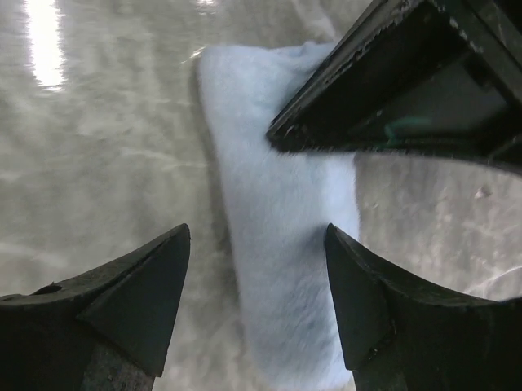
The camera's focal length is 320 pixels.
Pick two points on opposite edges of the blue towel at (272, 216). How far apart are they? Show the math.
Actual span ≈ 6.8 cm
Edge pixels: (228, 225), (356, 202)
Apparent span = sqrt((356 - 228)^2 + (225 - 202)^2) = 130 px
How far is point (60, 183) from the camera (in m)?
0.159
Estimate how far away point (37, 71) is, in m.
0.146
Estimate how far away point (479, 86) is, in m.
0.102
